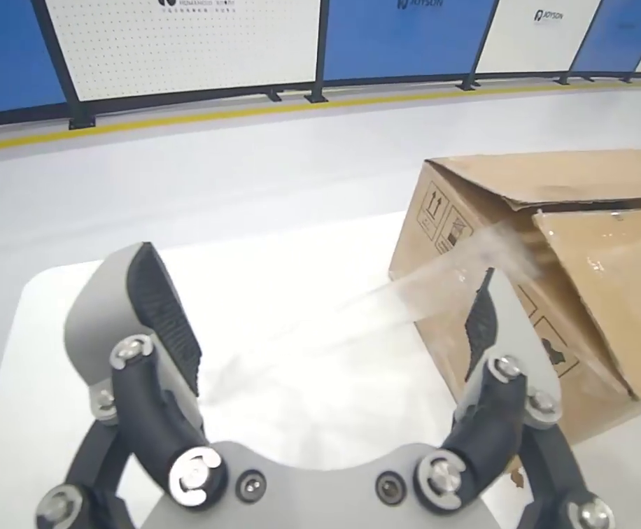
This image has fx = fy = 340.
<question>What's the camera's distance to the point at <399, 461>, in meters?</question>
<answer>0.063 meters</answer>
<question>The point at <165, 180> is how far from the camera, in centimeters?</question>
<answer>156.6 centimeters</answer>
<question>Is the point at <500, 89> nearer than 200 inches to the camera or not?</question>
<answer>yep</answer>
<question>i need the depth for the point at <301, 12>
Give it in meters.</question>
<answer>1.941 meters</answer>
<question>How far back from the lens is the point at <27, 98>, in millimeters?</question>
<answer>1603 millimeters</answer>
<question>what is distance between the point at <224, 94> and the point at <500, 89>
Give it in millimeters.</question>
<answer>2471 millimeters</answer>
